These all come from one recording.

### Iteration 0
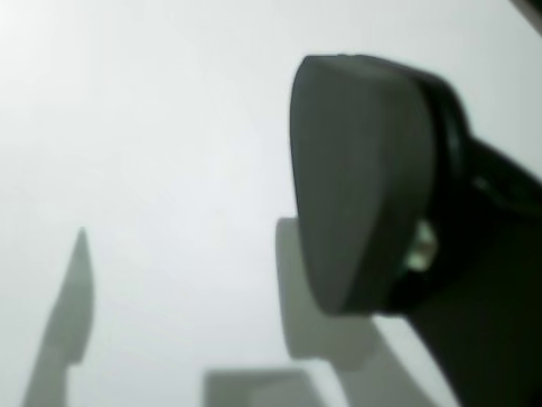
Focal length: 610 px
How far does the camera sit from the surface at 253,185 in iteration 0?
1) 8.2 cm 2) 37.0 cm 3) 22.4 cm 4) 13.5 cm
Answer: 3
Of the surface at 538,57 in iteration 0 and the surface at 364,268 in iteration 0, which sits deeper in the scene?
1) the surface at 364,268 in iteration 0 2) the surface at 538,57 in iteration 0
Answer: 2

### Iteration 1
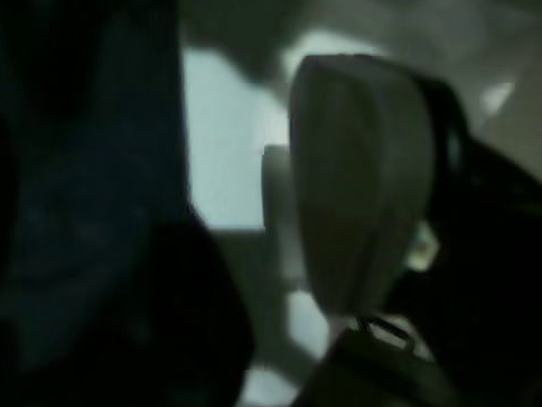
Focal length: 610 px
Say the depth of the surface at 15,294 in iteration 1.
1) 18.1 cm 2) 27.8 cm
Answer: 1
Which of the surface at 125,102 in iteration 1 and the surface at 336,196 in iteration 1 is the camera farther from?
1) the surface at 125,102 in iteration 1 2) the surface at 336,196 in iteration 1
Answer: 1
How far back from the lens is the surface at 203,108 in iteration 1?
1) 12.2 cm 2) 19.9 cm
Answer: 2
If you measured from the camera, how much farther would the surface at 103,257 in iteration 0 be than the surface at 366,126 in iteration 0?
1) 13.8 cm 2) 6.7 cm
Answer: 1
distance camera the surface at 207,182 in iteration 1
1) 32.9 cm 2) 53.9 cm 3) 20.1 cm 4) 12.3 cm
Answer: 3
